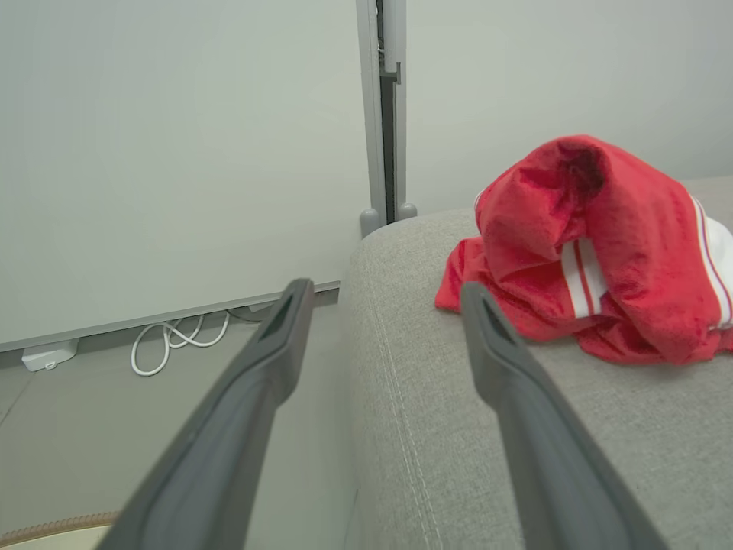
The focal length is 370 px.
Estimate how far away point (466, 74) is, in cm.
64.5
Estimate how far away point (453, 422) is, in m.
0.241
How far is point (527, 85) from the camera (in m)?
0.680
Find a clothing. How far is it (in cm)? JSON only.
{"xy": [601, 257], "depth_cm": 22.4}
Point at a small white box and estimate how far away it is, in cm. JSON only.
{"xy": [44, 356], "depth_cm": 74.8}
